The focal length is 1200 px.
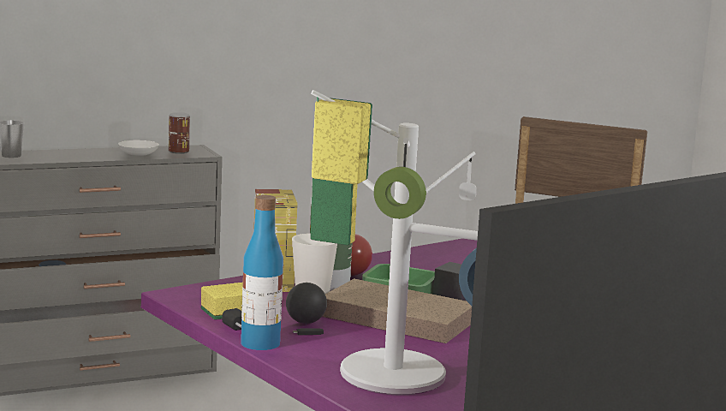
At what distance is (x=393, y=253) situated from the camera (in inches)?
66.84

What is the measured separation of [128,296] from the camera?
3693 mm

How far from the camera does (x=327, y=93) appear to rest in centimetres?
455.5

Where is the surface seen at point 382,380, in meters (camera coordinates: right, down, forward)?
(0.027, 0.246, 1.691)

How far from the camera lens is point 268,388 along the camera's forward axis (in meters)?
3.84

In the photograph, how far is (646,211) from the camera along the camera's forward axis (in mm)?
1523

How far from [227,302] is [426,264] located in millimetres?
507

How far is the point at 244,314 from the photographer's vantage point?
1.82 meters

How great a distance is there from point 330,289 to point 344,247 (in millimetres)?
79

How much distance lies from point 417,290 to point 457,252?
348 millimetres

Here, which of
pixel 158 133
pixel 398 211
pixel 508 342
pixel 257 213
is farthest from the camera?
pixel 158 133

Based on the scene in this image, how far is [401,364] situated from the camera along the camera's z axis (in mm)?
1739

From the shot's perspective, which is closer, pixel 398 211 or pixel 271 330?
pixel 398 211

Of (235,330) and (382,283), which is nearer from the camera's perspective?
(235,330)

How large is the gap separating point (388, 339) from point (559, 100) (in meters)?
3.42

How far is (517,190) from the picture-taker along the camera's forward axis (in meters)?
4.11

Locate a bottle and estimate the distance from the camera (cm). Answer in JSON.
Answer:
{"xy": [262, 281], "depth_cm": 179.3}

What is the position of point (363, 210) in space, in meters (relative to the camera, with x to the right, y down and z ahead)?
(0.002, 0.019, 4.740)
